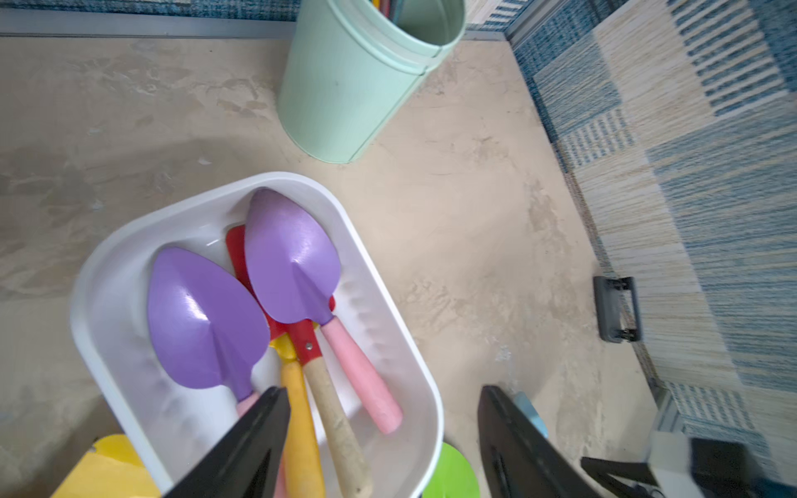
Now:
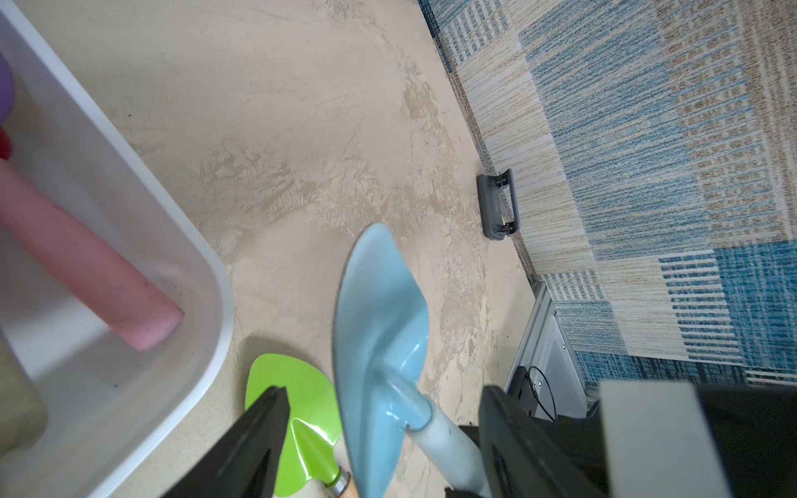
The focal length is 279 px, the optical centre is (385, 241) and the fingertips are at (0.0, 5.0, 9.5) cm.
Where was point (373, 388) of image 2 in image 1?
out of view
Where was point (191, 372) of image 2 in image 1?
[413, 457]
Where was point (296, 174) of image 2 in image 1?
[451, 294]
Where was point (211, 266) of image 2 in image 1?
[432, 389]
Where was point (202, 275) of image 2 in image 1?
[424, 393]
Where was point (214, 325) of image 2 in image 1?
[427, 428]
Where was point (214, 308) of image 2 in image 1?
[428, 418]
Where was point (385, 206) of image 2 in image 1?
[512, 315]
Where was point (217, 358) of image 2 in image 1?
[435, 456]
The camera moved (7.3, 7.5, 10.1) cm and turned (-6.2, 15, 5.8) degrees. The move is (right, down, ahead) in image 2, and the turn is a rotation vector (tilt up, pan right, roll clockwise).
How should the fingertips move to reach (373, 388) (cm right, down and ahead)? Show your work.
Same point in image 1: out of view, so can't triangulate
Estimated depth ~ 10.8 cm
Right of the camera ~ -0.5 cm
Down from the camera ~ 5.3 cm
Offset = (right, down, depth) - fingertips = (-0.5, 5.3, 10.8) - (0.0, 5.0, 9.5) = (-0.5, 0.3, 1.3) cm
Is that point where the fingertips would close? maybe
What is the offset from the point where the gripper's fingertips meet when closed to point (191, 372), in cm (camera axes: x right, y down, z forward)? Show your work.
Same point in image 1: (413, 457)
Lens distortion: small
Without the rotation = (413, 457) rotated by (6.2, -15, -5.8) degrees = (359, 412)
Disparity in x = 359 - 191 = 168 px
Pixels from centre = 359 - 385 = -26 px
Depth = (focal length * move right - pixels from centre * move ahead) / disparity = (279 * 7.3 - (-26) * 10.1) / 168 = (2036.7 - (-262.6)) / 168 = 2299.3 / 168 = 13.7 cm
Right of the camera ~ -9.5 cm
Down from the camera ~ 6.0 cm
Offset = (right, down, depth) - fingertips = (-9.5, 6.0, 13.7) - (0.0, 5.0, 9.5) = (-9.5, 1.0, 4.2) cm
Is that point where the fingertips would close? no
